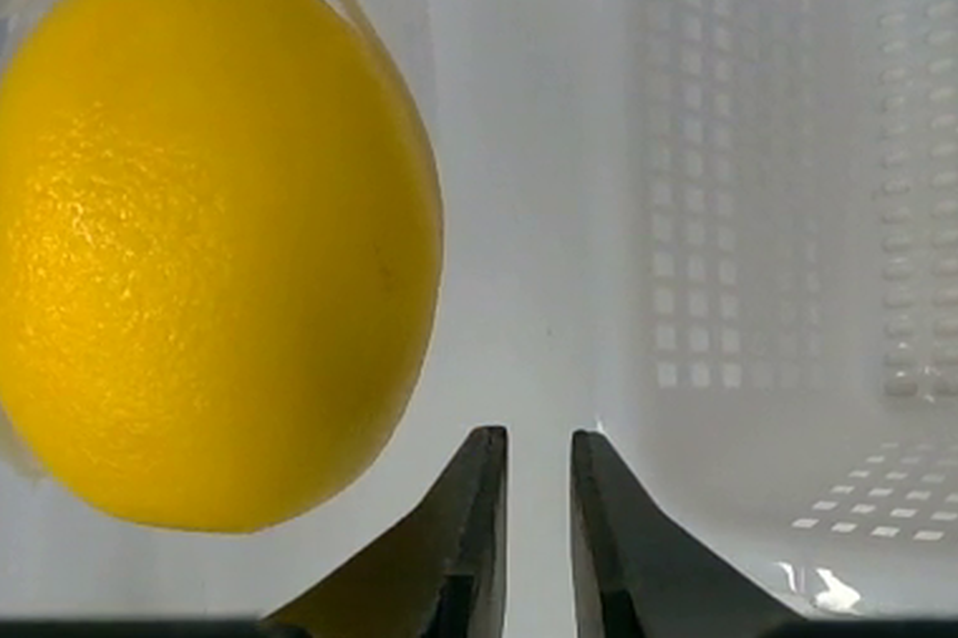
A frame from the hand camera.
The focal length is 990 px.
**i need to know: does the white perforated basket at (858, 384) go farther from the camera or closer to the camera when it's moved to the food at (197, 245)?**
closer

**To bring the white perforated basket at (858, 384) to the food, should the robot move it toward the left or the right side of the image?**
left

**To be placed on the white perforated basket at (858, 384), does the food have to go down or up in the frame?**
down

